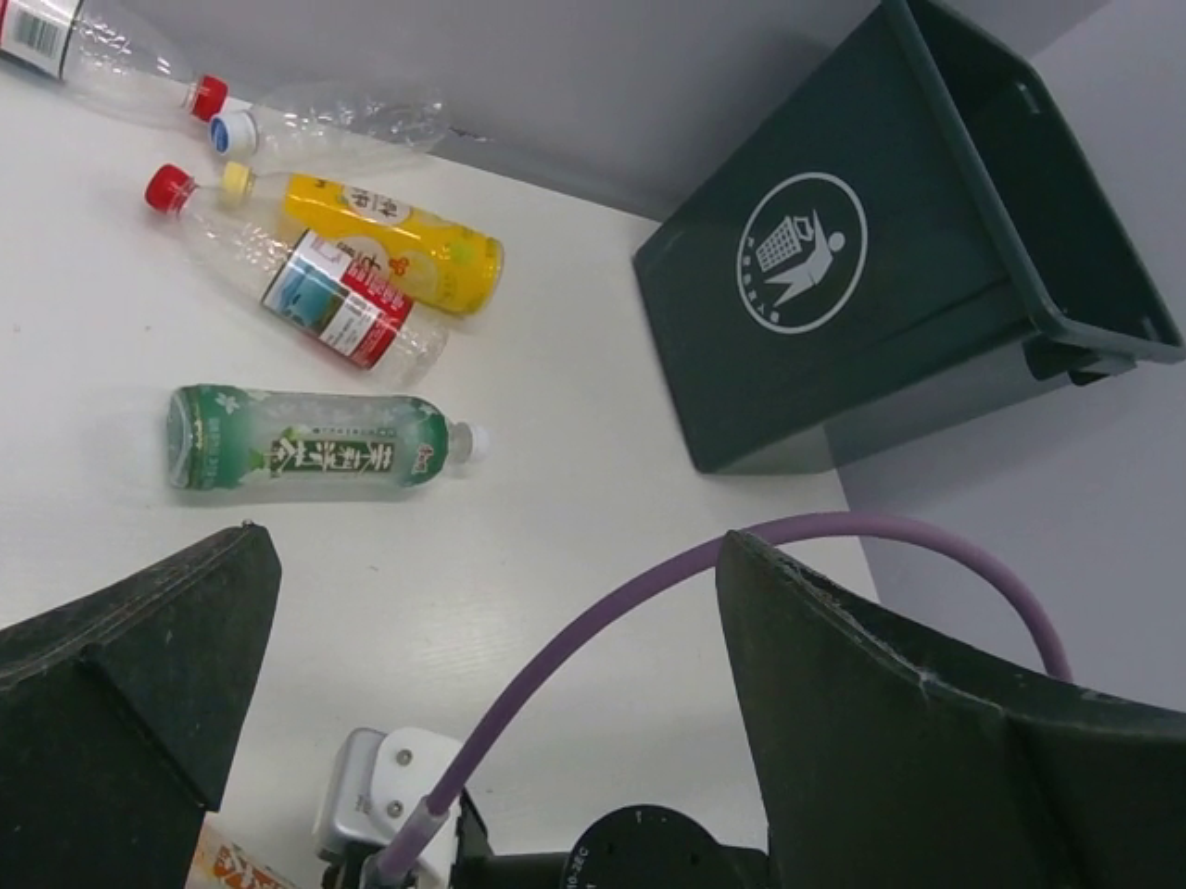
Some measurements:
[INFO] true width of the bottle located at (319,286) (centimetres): 6.1
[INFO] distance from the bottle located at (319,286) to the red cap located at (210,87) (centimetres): 17.7
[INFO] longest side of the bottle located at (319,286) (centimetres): 22.3
